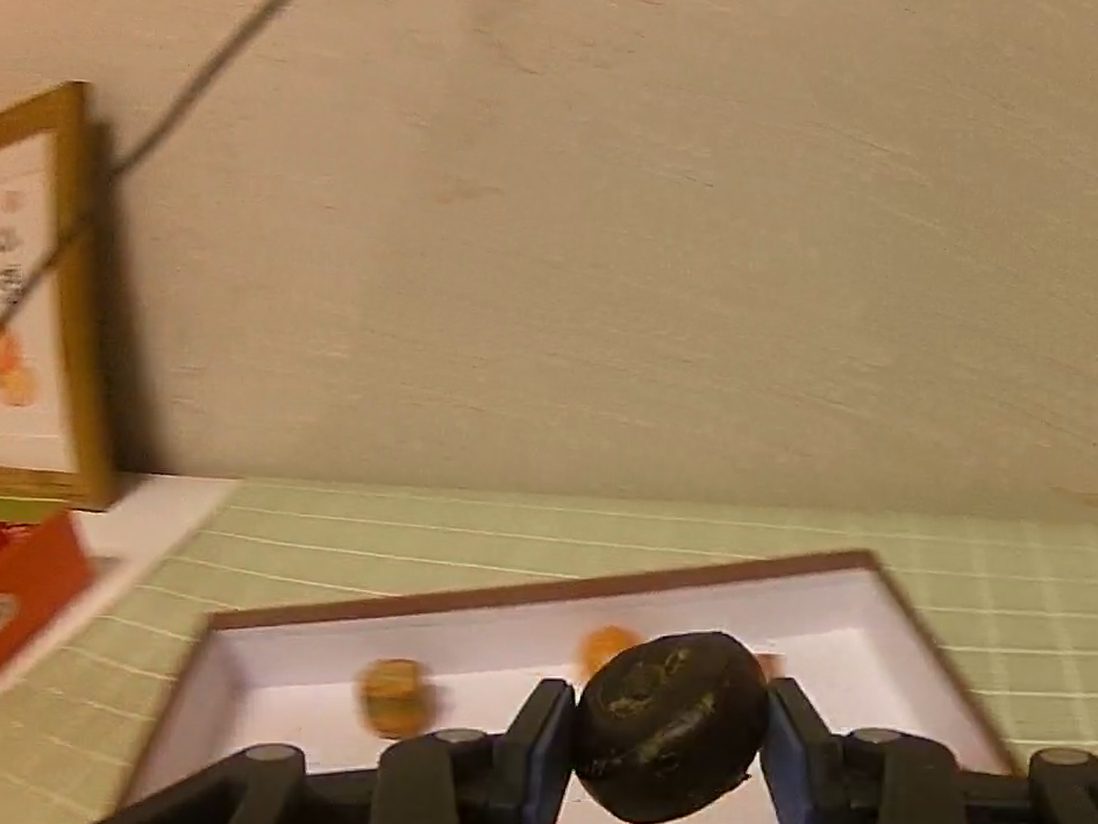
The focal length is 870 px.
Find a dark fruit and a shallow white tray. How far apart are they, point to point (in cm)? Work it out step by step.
Dark fruit: at (676, 714), depth ≈ 13.4 cm
Shallow white tray: at (269, 677), depth ≈ 38.9 cm
Offset in the image plane ≈ 20.9 cm
Depth offset = 38.9 - 13.4 = 25.5 cm
Total distance = √(offset in the image plane² + depth offset²) = √(20.9² + 25.5²) = 33.0 cm
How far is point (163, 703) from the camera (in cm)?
31.7
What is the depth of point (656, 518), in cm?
53.6
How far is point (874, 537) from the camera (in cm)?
51.1
